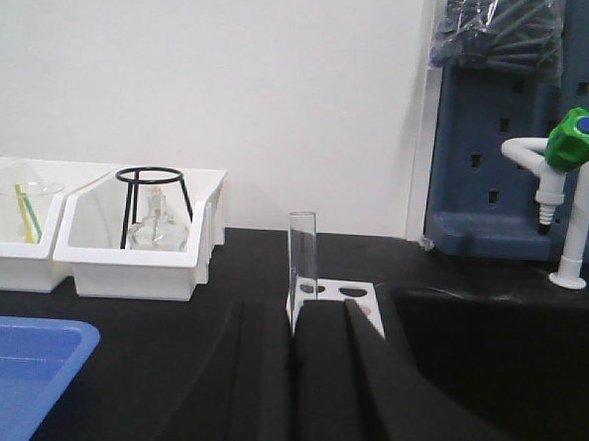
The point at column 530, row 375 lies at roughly 63.5 centimetres from the camera.
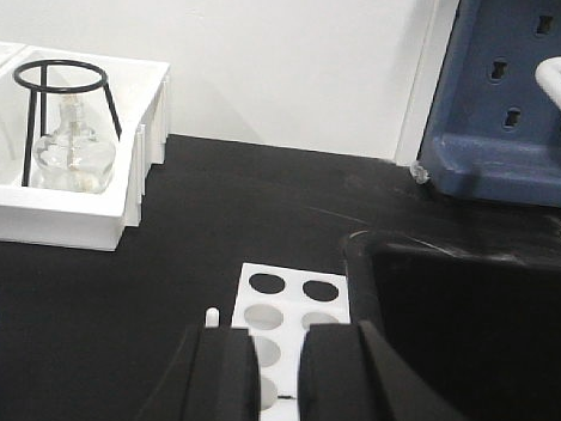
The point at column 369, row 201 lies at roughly 67.2 centimetres from the camera.
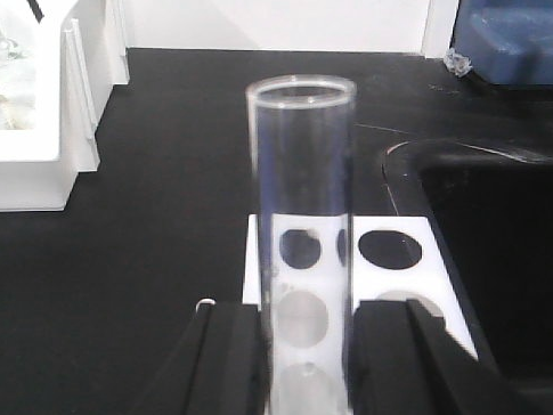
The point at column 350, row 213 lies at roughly 10.5 centimetres from the camera.
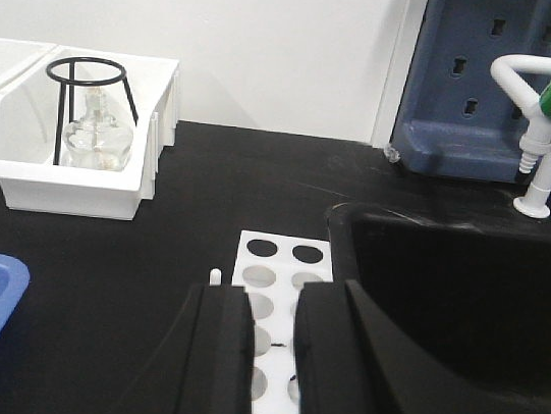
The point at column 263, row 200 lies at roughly 59.9 centimetres from the camera.
